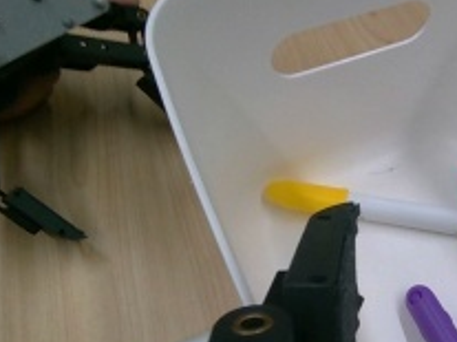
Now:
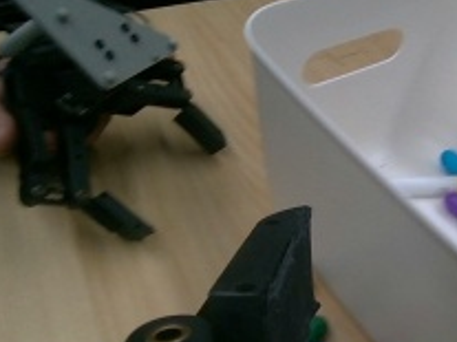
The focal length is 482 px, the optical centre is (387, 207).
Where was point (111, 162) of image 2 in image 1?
[64, 126]
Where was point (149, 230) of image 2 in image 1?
[80, 234]
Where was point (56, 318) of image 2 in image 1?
out of view
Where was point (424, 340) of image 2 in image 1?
out of view
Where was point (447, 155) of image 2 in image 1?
out of view
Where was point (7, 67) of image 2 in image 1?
out of view
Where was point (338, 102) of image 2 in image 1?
[331, 95]
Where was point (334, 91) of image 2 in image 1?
[323, 82]
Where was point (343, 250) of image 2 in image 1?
hidden
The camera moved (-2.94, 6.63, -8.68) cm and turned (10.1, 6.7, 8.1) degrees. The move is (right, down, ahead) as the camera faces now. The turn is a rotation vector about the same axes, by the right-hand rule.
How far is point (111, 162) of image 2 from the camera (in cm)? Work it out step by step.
Same point in image 1: (64, 126)
Lens distortion: small
With the camera's turn undone = (64, 126) rotated by (-10.1, -6.7, -8.1) degrees = (-26, 262)
Shift in x = -26 - 111 = -137 px
Pixels from centre = -26 - 387 = -413 px
Depth = (focal length * move right - pixels from centre * move ahead) / shift = (482 * (-2.94) - (-413) * (-8.68)) / (-137) = (-1417.08 - 3584.84) / (-137) = -5001.92 / (-137) = 36.5 cm
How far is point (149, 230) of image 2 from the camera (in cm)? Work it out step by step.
Same point in image 1: (80, 234)
Lens distortion: small
With the camera's turn undone = (80, 234) rotated by (-10.1, -6.7, -8.1) degrees = (-5, 381)
Shift in x = -5 - 149 = -154 px
Pixels from centre = -5 - 387 = -392 px
Depth = (focal length * move right - pixels from centre * move ahead) / shift = (482 * (-2.94) - (-392) * (-8.68)) / (-154) = (-1417.08 - 3402.56) / (-154) = -4819.64 / (-154) = 31.3 cm
